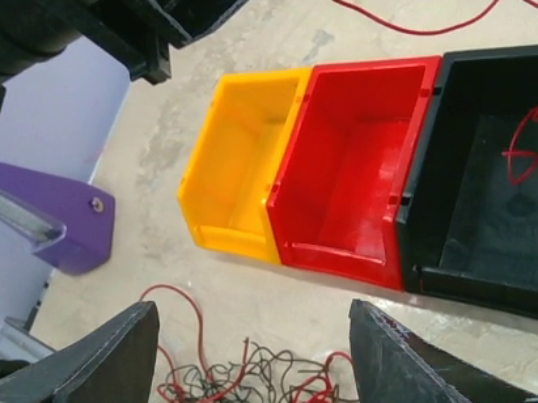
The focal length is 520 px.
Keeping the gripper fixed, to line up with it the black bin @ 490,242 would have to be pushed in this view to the left.
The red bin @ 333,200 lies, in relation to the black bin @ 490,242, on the left side of it in the image.
